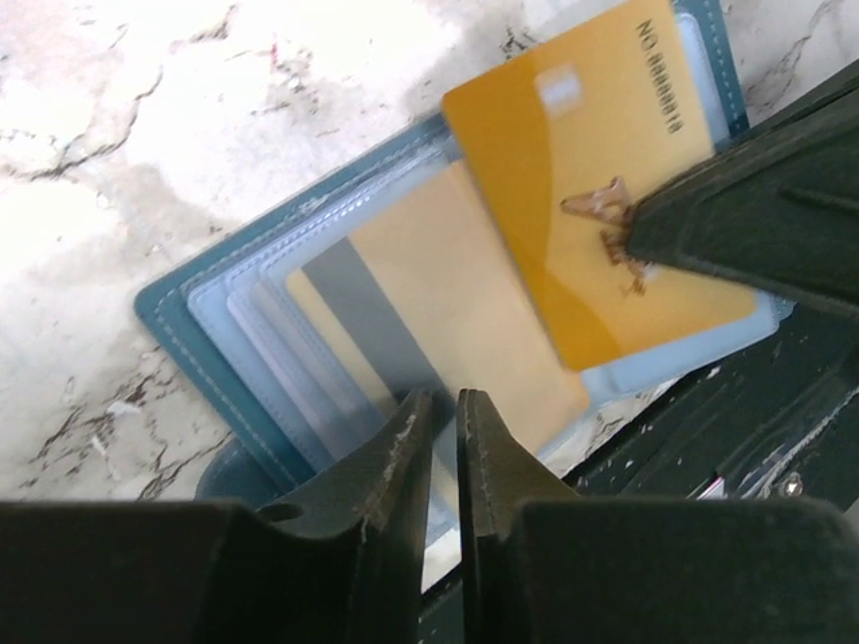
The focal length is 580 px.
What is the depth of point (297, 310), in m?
0.14
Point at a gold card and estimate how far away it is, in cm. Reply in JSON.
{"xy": [579, 126], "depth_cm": 13.5}
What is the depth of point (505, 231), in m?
0.15
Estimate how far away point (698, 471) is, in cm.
22.6
